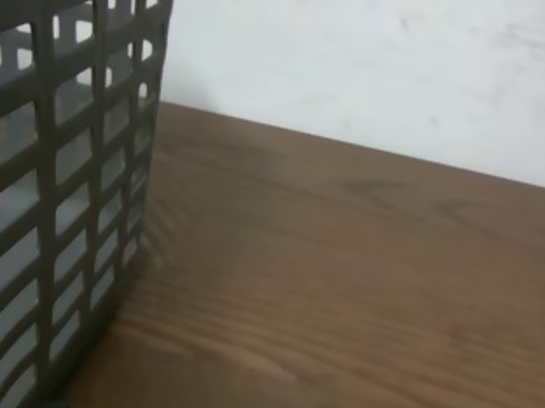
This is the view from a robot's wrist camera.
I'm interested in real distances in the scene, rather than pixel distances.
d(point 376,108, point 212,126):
172 mm
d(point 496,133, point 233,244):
317 mm
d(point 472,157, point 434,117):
61 mm
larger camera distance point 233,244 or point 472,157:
Point 472,157
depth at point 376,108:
594 mm
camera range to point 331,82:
595 mm
